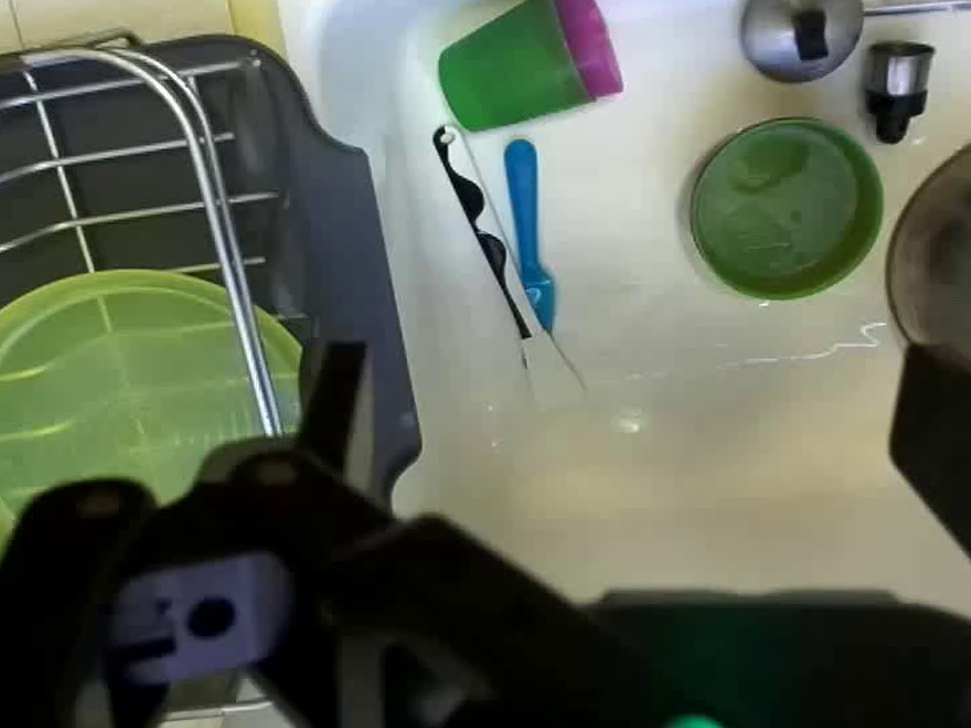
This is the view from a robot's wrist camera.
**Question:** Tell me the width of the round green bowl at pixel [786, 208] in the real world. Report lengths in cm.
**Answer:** roughly 12.8 cm

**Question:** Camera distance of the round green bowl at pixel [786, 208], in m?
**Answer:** roughly 0.672 m

